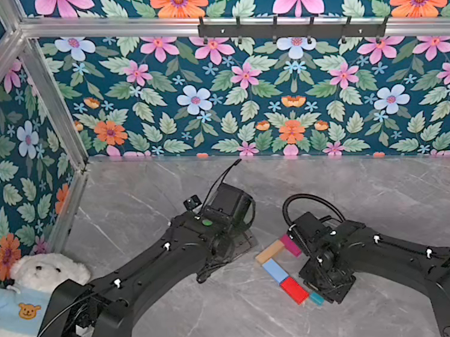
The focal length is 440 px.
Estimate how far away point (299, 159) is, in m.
1.254
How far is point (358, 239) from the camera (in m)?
0.696
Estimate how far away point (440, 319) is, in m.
0.550
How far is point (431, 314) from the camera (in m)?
0.558
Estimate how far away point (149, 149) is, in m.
1.245
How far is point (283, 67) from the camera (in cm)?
105.3
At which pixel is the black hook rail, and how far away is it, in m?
(275, 30), 0.933 m
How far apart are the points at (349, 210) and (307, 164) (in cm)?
18.8
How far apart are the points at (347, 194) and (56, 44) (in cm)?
78.0
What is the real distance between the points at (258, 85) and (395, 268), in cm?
64.2
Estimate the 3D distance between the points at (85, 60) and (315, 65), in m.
0.540
